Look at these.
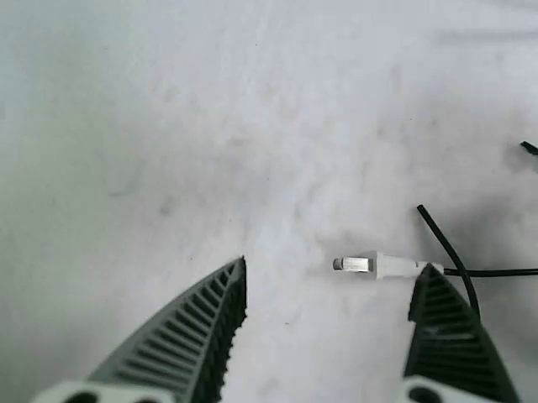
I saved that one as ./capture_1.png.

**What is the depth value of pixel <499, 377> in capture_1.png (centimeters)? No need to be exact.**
8 cm.

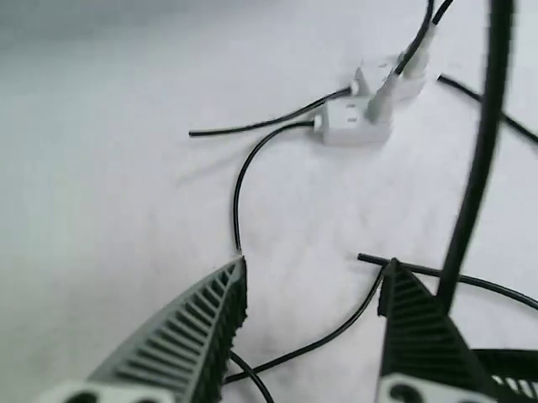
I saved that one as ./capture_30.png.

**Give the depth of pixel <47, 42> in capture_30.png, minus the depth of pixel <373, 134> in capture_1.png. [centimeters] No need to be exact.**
12 cm.

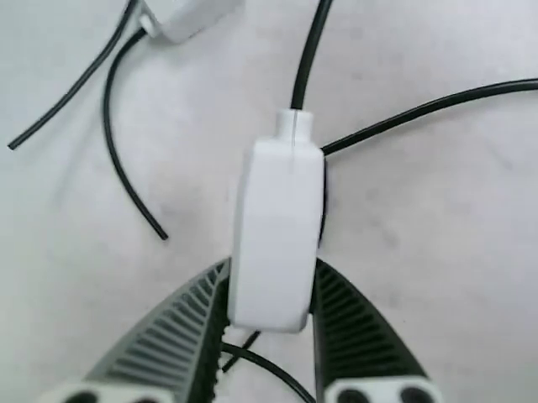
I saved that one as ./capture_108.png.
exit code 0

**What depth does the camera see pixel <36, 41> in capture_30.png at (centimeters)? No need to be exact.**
32 cm.

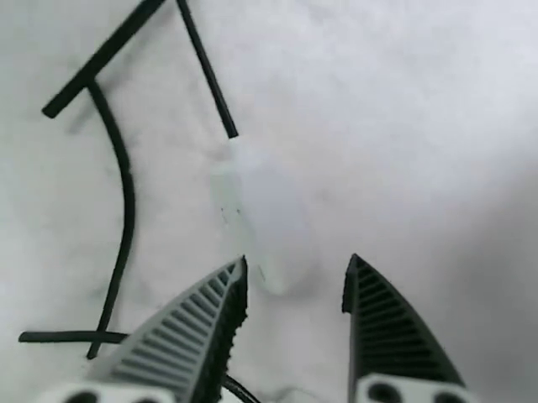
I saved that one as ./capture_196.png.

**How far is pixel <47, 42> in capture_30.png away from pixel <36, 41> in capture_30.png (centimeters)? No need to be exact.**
1 cm.

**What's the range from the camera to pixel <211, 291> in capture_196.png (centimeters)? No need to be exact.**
11 cm.

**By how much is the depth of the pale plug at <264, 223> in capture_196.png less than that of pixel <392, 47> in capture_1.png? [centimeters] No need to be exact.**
5 cm.

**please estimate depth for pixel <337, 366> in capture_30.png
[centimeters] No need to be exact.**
22 cm.

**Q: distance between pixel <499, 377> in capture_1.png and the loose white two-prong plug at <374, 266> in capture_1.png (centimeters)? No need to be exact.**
10 cm.

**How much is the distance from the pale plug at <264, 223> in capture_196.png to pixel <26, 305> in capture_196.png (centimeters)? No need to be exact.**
12 cm.

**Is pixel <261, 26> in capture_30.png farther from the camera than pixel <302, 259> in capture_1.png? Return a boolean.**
True

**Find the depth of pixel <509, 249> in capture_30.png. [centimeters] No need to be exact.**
25 cm.

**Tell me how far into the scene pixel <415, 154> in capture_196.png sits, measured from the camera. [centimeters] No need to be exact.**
14 cm.

